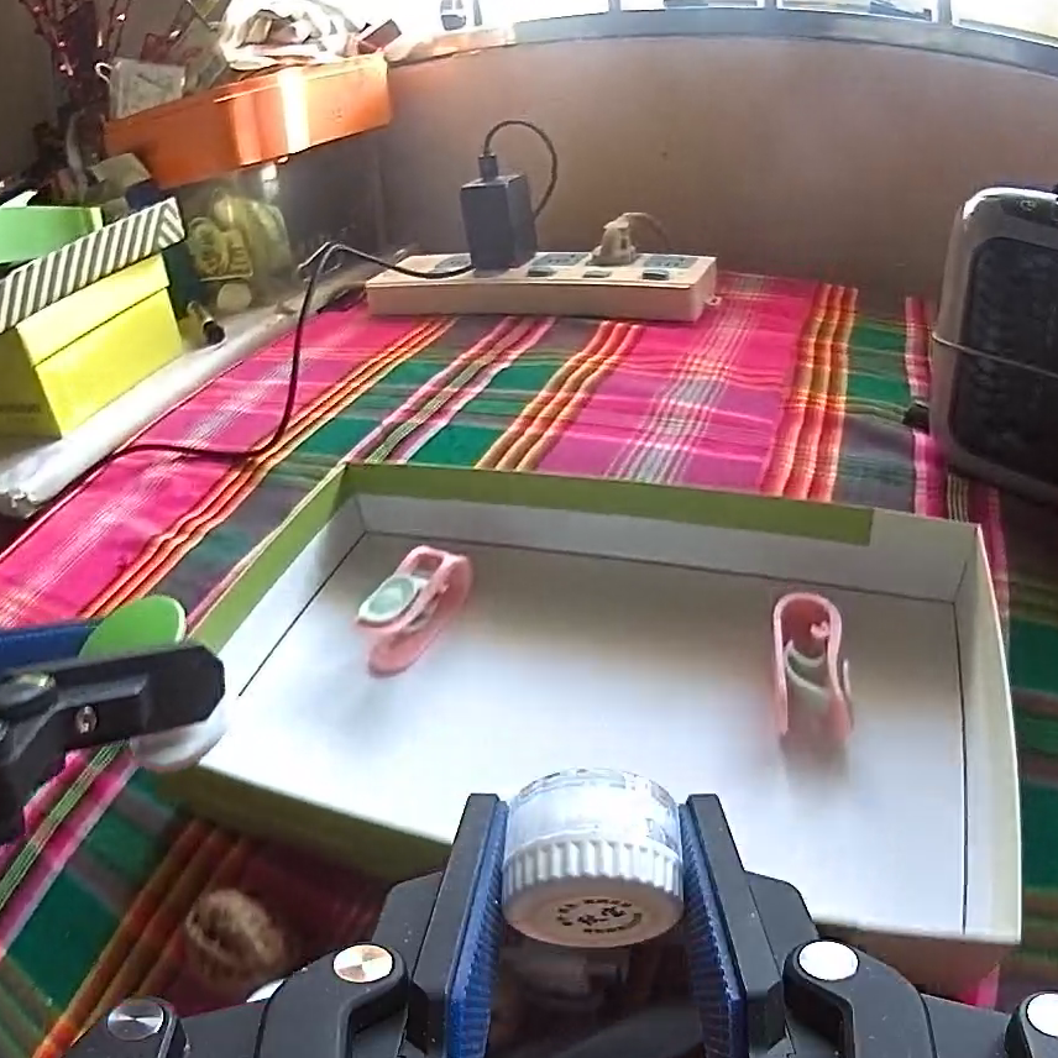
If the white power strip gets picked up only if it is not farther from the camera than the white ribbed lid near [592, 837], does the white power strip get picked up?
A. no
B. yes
A

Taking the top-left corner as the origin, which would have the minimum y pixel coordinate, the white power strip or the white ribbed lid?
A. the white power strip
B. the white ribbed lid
A

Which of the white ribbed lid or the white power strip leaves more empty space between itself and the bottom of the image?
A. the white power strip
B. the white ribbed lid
A

